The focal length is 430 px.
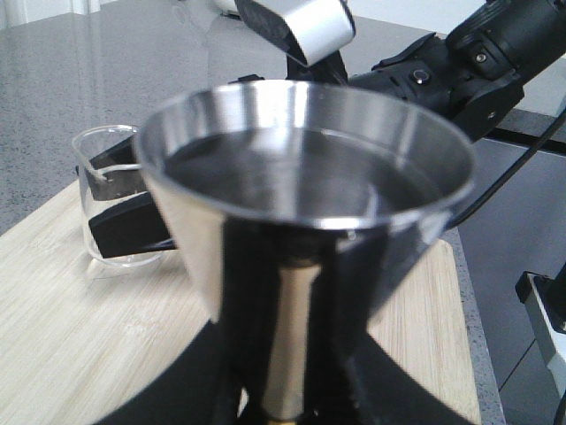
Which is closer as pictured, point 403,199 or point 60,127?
point 403,199

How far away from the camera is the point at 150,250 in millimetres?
215

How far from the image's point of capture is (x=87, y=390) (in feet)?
0.63

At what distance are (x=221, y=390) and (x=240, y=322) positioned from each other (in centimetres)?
1.1

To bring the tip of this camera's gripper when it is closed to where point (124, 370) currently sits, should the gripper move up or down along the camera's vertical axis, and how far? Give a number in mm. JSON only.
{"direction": "down", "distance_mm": 48}

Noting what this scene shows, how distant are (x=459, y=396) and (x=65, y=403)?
0.18m

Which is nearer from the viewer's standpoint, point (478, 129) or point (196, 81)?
point (478, 129)

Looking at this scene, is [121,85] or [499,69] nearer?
[499,69]

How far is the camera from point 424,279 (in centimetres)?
29.4

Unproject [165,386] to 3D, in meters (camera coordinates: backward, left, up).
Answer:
(-0.063, 0.017, -0.028)

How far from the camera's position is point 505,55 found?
0.857 feet

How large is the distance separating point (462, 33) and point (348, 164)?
0.23 metres

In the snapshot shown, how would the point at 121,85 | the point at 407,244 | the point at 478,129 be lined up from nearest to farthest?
the point at 407,244 < the point at 478,129 < the point at 121,85

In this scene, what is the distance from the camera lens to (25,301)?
0.23 m

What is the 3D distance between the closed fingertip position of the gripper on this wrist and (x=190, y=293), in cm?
14.4

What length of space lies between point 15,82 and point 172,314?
40.1cm

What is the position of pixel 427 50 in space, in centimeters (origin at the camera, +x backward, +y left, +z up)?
(-28.5, -9.4, 9.3)

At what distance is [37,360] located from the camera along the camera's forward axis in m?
0.20

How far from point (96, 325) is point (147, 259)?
0.05 m

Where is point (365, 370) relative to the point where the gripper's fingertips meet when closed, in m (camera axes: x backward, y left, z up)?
(0.045, -0.014, 0.005)

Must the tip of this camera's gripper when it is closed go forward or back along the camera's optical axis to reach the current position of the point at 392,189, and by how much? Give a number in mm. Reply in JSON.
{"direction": "back", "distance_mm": 18}

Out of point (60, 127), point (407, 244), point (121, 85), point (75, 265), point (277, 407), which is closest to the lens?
point (407, 244)

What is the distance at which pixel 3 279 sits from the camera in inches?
9.26

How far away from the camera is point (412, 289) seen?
11.18 inches

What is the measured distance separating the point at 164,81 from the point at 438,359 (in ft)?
1.56

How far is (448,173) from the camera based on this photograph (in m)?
0.09

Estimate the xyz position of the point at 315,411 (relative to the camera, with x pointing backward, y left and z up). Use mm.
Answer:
(-64, -5, -31)
